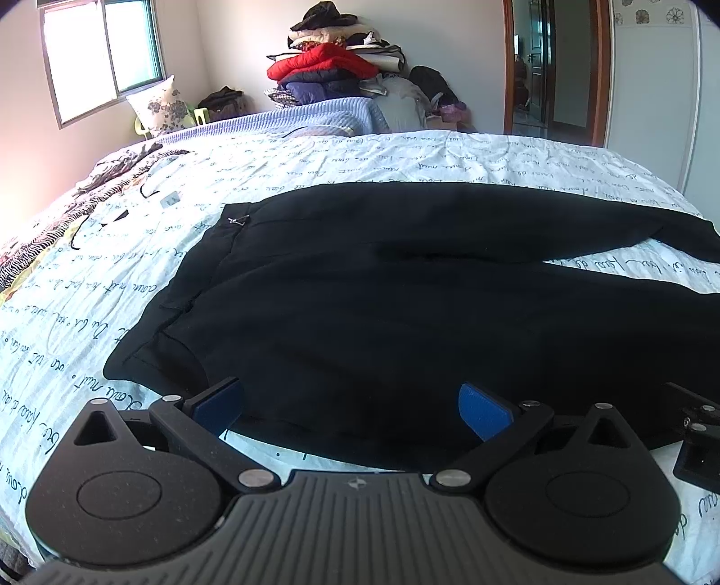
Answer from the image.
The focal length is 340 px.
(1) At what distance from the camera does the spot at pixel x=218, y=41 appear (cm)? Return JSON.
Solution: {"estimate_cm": 223.1}
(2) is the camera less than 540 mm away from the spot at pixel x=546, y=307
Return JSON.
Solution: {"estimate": true}
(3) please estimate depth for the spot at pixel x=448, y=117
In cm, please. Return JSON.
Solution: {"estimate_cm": 205.3}
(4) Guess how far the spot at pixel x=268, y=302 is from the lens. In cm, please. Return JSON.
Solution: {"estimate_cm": 27.3}
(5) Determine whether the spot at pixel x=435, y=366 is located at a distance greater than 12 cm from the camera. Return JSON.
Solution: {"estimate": true}
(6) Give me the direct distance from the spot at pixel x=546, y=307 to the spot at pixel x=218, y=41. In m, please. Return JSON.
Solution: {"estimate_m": 3.460}
